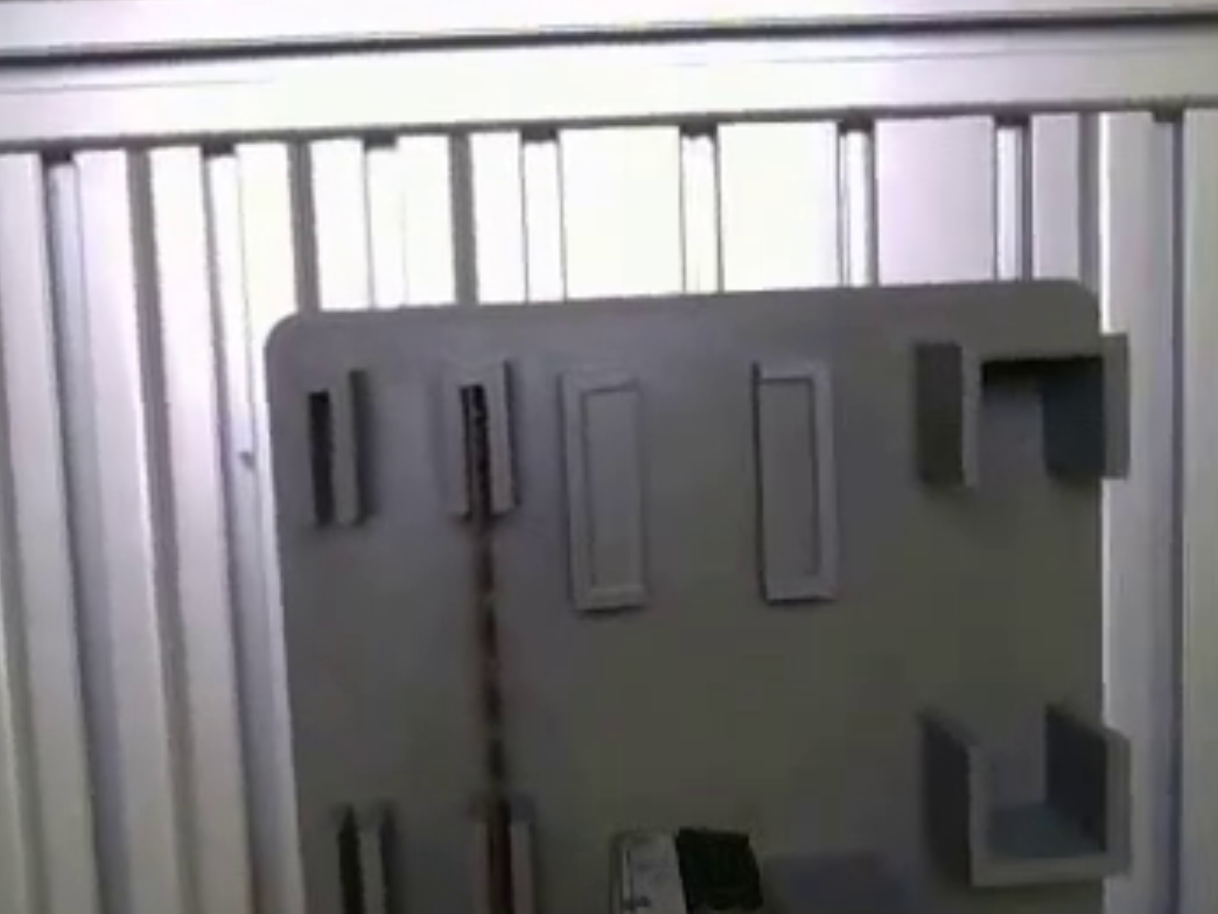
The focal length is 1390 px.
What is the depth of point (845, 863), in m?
0.35
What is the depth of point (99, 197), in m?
0.34
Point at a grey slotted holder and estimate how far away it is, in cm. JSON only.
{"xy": [796, 534], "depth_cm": 33.8}
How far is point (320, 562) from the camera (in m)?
0.34
